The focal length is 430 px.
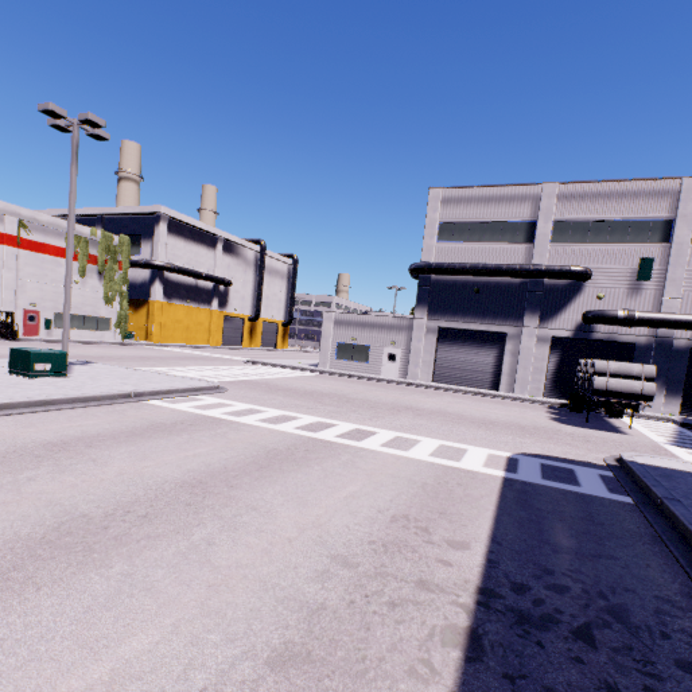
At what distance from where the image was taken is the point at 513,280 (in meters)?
32.0

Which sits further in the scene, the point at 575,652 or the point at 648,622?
the point at 648,622

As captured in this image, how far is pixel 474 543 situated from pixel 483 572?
870mm

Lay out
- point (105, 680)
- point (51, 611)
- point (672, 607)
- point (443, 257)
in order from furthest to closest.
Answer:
1. point (443, 257)
2. point (672, 607)
3. point (51, 611)
4. point (105, 680)

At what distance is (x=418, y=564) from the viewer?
548 cm

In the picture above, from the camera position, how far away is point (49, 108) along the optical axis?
16.0m

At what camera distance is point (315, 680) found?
337cm

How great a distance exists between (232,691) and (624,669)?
3634mm

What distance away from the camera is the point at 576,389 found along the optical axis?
30.3 meters

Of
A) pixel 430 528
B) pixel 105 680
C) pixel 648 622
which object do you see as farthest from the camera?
pixel 430 528

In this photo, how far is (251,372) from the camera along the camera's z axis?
97.4ft

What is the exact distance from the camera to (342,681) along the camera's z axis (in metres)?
3.39

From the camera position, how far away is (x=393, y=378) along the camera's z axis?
3377 cm

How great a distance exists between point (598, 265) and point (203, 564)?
3229cm

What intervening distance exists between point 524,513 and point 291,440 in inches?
237

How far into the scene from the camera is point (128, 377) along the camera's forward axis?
18513 millimetres

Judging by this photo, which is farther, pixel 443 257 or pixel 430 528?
pixel 443 257

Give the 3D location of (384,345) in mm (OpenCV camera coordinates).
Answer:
(3138, 77, 35628)

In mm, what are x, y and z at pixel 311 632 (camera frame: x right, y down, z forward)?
(-332, 2772, 3954)

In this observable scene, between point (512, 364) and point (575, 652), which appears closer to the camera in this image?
point (575, 652)

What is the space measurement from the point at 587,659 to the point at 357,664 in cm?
230

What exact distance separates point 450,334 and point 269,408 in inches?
834

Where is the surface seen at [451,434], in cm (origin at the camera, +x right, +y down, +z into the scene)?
(366, 311, 1483)
